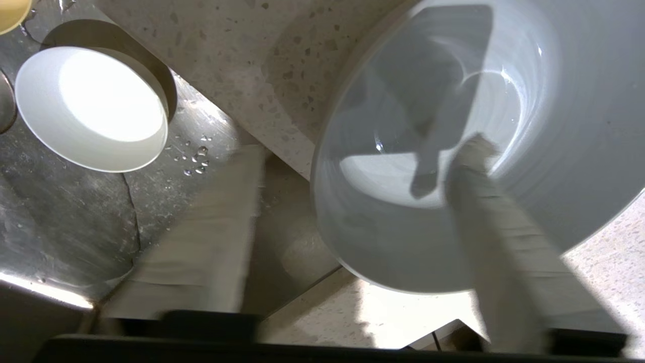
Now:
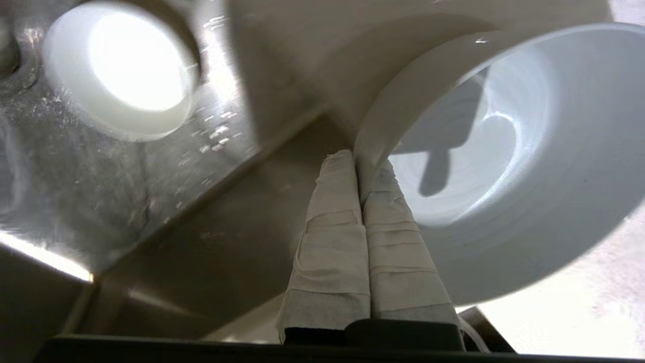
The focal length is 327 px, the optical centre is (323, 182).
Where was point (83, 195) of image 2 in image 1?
[73, 228]
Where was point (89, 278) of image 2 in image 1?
[89, 305]
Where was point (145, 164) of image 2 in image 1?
[131, 192]
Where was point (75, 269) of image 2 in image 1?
[74, 299]
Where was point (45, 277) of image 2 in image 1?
[45, 309]
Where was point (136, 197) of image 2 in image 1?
[126, 225]
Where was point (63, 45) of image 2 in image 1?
[32, 87]
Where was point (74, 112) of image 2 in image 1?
[51, 151]
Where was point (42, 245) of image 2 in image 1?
[39, 279]
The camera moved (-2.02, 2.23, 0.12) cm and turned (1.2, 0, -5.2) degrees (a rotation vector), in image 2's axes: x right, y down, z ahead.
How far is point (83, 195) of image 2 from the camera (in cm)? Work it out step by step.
Match in image 1: (73, 228)
Lens distortion: small
Corrected for the turn = (73, 228) rotated by (-1.2, 0, 5.2) degrees = (69, 212)
Disparity in y = 212 - 195 = 17 px
Pixels from centre = 212 - 182 = 30 px
Depth = (focal length * move down - pixels from centre * move ahead) / disparity = (327 * 2.23 - 30 * 0.12) / 17 = (729.21 - 3.6) / 17 = 725.61 / 17 = 42.7 cm
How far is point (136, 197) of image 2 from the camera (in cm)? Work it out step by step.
Match in image 1: (126, 225)
Lens distortion: small
Corrected for the turn = (126, 225) rotated by (-1.2, 0, 5.2) degrees = (122, 214)
Disparity in y = 214 - 197 = 17 px
Pixels from centre = 214 - 182 = 32 px
Depth = (focal length * move down - pixels from centre * move ahead) / disparity = (327 * 2.23 - 32 * 0.12) / 17 = (729.21 - 3.84) / 17 = 725.37 / 17 = 42.7 cm
